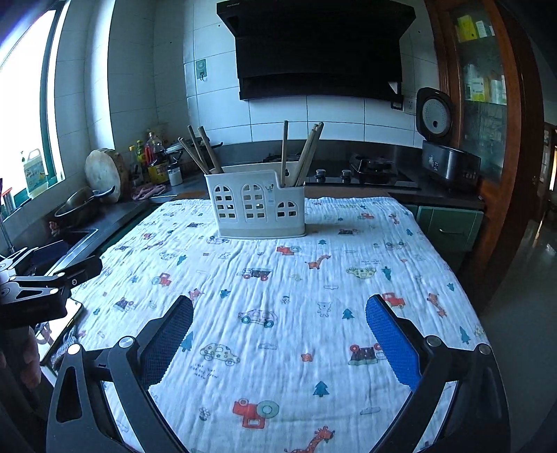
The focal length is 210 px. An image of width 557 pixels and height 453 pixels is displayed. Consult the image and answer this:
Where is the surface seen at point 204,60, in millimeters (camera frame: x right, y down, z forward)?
(-443, -1068, 913)

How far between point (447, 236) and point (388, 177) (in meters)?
0.375

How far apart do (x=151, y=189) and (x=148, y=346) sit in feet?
3.276

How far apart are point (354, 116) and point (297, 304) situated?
113.4 centimetres

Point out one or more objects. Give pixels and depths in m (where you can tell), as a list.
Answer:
- black range hood (320, 49)
- rice cooker (449, 160): 0.670 m

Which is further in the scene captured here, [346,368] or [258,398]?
[346,368]

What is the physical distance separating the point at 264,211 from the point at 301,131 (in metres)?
0.902

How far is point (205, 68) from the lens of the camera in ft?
3.088

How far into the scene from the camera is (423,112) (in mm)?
772

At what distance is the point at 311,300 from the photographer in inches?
11.38

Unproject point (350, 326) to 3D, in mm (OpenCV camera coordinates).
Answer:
(92, 113, 245)

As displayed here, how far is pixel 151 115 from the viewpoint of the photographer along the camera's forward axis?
1.056 m

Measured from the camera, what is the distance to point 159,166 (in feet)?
3.029

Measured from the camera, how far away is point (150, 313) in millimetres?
277

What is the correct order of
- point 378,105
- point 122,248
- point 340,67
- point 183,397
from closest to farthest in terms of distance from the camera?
point 183,397, point 122,248, point 340,67, point 378,105

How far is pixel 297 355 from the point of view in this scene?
0.218 m

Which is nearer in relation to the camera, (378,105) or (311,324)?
(311,324)

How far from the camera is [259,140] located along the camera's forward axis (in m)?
1.169
